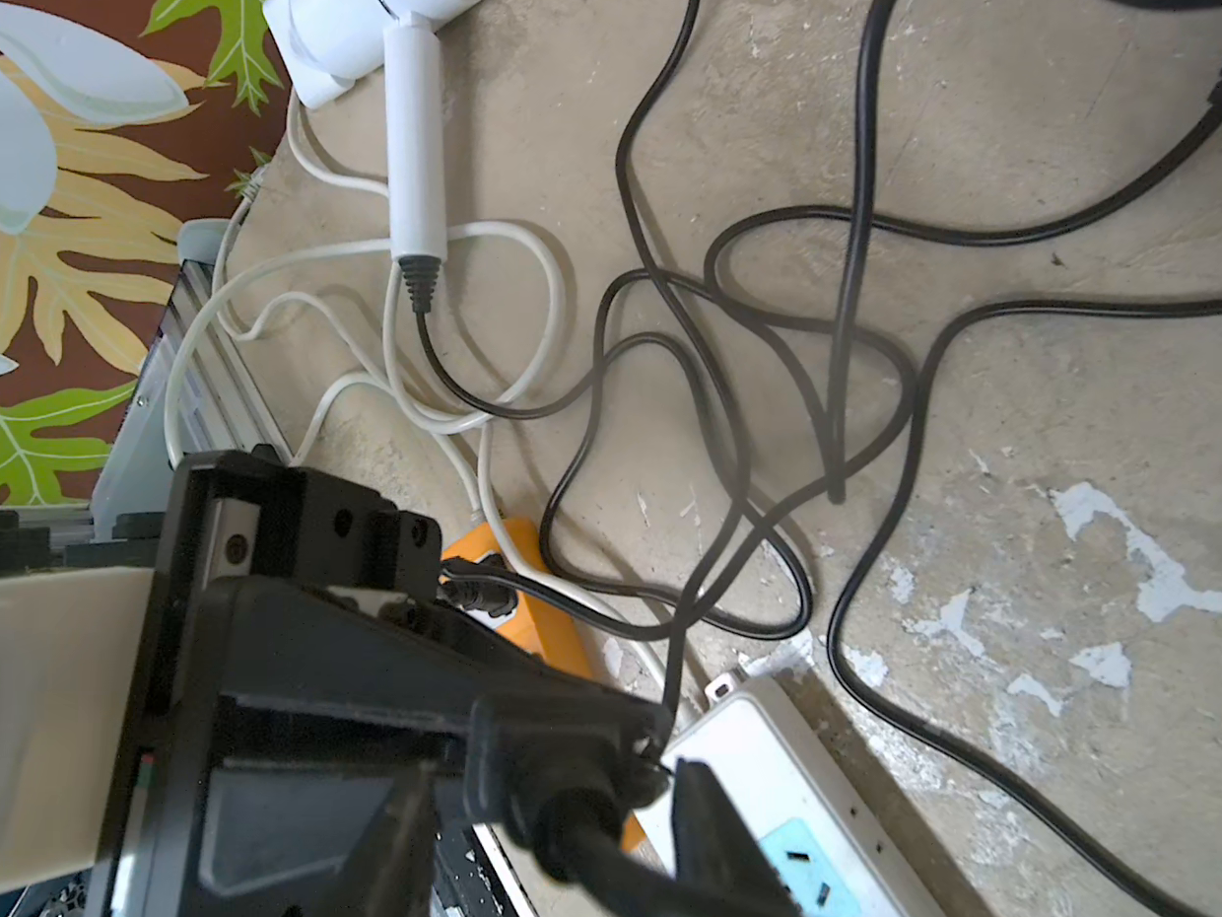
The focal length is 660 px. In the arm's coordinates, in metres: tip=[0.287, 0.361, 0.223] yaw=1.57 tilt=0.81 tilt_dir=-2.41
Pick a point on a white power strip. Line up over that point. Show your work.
White power strip: pixel (856, 888)
Going straight down, the gripper lands at: (851, 616)
Offset right in the picture ≈ 0.003 m
Offset up in the picture ≈ -0.085 m
Picture right, in the arm's axes = (cos(yaw), sin(yaw)) = (cos(1.57), sin(1.57)) = (0.001, 1.000)
Picture up, in the arm's axes = (-sin(yaw), cos(yaw)) = (-1.000, 0.001)
Move = offset right · picture right + offset up · picture up = 0.003 · (0.001, 1.000) + (-0.085) · (-1.000, 0.001) = (0.085, 0.003) m
New position = tip + move = (0.287, 0.361) + (0.085, 0.003) = (0.372, 0.364) m
Length of the move = √(0.085² + 0.003²) = 0.085 m
Lined up to begin with (within 0.02 m)? 0.085 ≥ 0.02, so no
